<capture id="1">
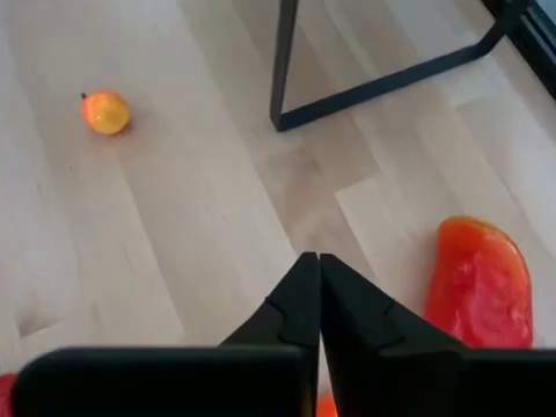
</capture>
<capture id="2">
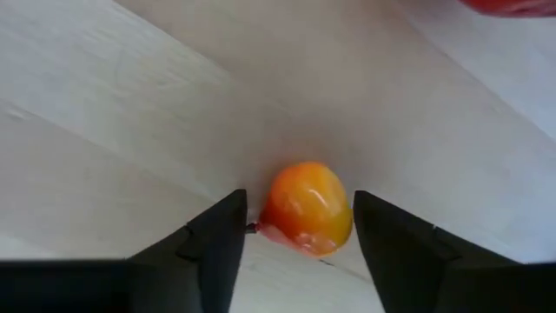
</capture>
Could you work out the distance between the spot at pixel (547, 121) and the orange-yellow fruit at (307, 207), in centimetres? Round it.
Roughly 11 centimetres
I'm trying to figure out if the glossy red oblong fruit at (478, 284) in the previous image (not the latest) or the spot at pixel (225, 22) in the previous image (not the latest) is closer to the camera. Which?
The glossy red oblong fruit at (478, 284) in the previous image (not the latest)
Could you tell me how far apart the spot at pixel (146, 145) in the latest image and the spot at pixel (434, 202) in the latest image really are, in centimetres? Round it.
Roughly 12 centimetres
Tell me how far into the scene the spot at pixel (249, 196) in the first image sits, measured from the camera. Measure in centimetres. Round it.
Roughly 29 centimetres
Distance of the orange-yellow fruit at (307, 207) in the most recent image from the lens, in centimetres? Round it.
Roughly 9 centimetres
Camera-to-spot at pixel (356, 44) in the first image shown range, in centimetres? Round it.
Roughly 34 centimetres
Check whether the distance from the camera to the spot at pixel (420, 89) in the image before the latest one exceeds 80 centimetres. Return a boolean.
False
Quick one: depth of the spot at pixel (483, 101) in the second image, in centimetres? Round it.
Roughly 11 centimetres
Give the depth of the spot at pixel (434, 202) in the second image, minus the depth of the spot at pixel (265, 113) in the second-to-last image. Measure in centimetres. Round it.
-19 centimetres
